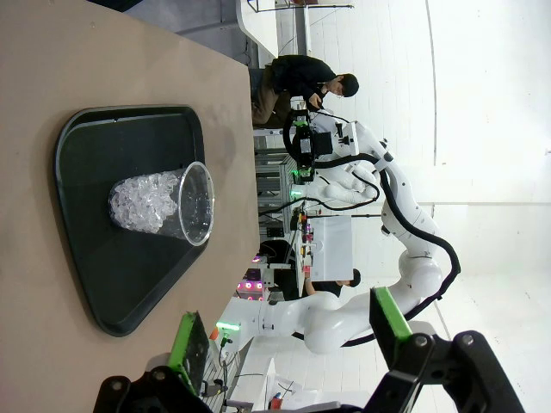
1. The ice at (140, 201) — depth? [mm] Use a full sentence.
Looking through the camera, the ice at (140, 201) is about 307 mm away.
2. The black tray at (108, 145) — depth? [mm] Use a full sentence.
Looking through the camera, the black tray at (108, 145) is about 314 mm away.
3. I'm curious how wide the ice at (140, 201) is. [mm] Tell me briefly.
Edge to edge, the ice at (140, 201) spans 62 mm.
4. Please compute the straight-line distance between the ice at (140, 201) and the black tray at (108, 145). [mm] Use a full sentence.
Taking depth into account, the ice at (140, 201) and the black tray at (108, 145) are 85 mm apart.
